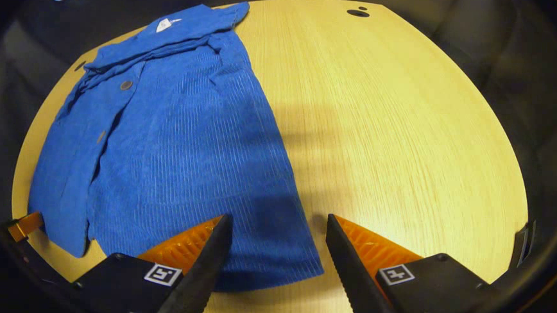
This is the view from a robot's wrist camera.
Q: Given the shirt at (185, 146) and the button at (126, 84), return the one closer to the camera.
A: The shirt.
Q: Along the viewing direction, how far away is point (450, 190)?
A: Approximately 147 millimetres.
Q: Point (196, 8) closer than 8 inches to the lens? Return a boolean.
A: False
